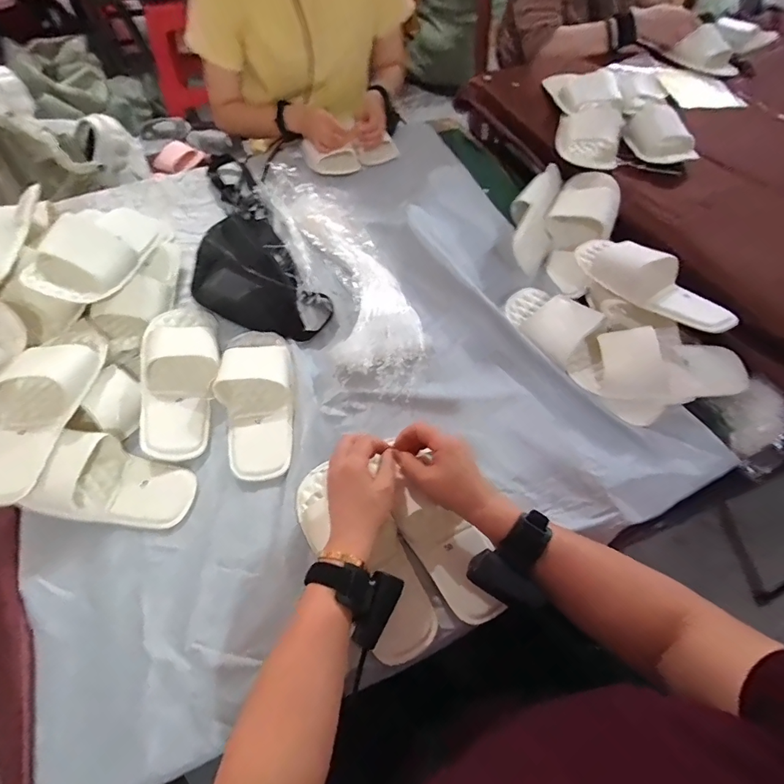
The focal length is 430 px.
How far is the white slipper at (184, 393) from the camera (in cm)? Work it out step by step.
Edge pixels: (181, 307), (179, 462)
Real size parallel to the image plane: about 21.7 cm
Size in pixels = sqrt((181 - 179)^2 + (462 - 307)^2) = 155 px
Depth = focal length * real size / size in pixels = 430 * 21.7 / 155 = 60.2 cm
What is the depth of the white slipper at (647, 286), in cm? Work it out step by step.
Edge pixels: (574, 253), (736, 316)
Real size parallel to the image plane: about 25.7 cm
Size in pixels = sqrt((736 - 574)^2 + (316 - 253)^2) = 174 px
Depth = focal length * real size / size in pixels = 430 * 25.7 / 174 = 63.5 cm
